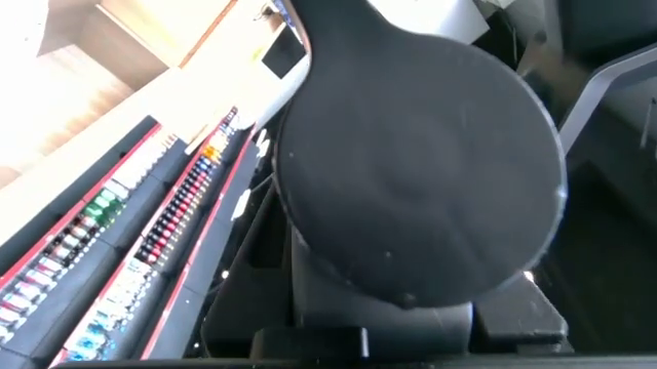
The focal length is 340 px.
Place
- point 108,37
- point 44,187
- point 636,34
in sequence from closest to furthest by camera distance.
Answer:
point 636,34, point 44,187, point 108,37

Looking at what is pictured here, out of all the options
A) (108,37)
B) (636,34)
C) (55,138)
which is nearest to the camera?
(636,34)

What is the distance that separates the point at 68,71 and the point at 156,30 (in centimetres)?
26.2

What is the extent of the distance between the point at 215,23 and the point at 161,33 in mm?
161

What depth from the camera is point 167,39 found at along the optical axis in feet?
3.27

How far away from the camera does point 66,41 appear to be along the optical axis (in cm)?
93.4

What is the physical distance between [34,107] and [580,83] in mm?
1042

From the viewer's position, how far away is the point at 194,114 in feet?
3.79

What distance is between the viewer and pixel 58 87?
866 mm

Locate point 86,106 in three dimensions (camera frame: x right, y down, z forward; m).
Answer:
(-0.655, -0.215, 0.899)

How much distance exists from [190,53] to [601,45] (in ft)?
3.57

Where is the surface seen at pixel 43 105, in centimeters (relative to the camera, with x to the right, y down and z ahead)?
(-69.5, -19.6, 81.0)

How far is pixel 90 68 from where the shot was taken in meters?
0.98

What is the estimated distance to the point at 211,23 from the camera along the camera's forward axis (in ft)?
3.24

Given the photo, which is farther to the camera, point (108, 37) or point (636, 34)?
point (108, 37)

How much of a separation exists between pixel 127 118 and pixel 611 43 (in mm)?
874

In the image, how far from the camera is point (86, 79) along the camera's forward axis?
3.112ft

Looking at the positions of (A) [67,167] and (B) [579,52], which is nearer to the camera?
(B) [579,52]

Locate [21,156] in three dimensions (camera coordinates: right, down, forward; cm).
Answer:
(-65.4, -6.2, 70.8)

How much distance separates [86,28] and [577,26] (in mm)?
1182

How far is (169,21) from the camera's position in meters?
0.97

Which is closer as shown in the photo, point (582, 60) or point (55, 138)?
point (582, 60)

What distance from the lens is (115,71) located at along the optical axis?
40.16 inches
